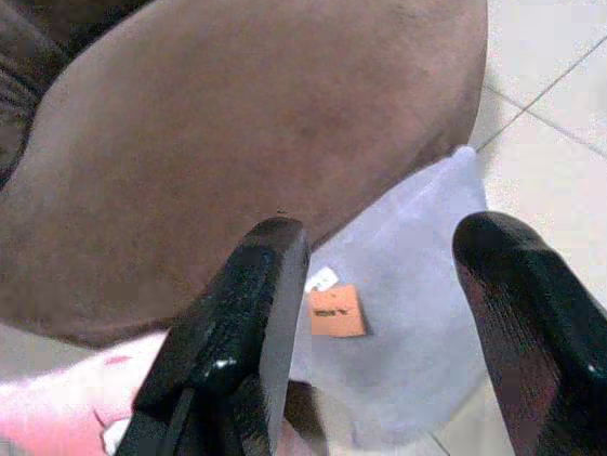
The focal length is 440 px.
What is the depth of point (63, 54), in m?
0.660
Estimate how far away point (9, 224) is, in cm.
51.7
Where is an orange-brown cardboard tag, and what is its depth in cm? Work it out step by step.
Position in the image: (335, 310)
Opposite edges: (310, 316), (360, 309)
Apparent span = √((360 - 310)² + (316 - 309)²) = 50 px
Physical span ≈ 4.4 cm
Depth = focal length · physical span / apparent span = 440 · 4.4 / 50 = 38.7 cm
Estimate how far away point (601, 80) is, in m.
0.885
